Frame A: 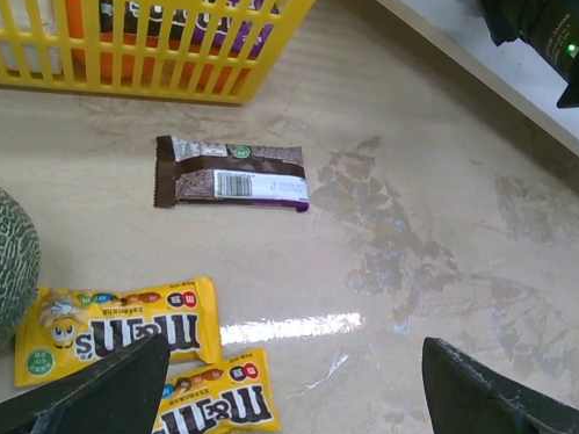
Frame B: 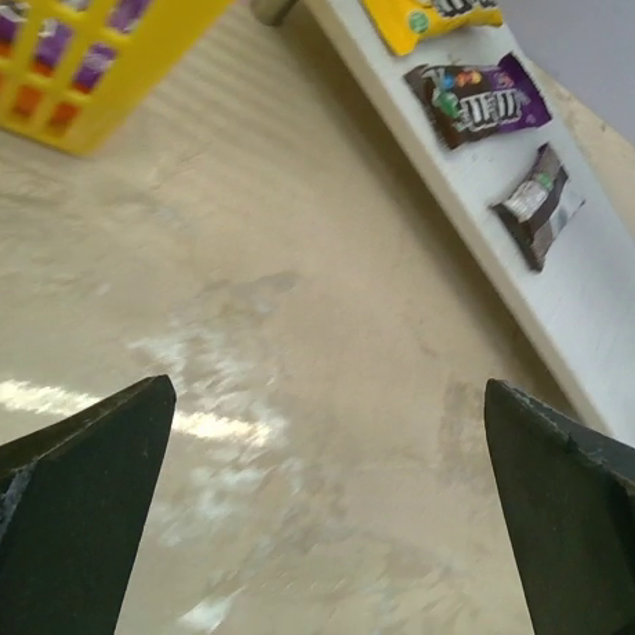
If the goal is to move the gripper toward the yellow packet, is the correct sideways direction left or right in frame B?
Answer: Right.
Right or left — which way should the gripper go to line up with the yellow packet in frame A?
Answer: Left.
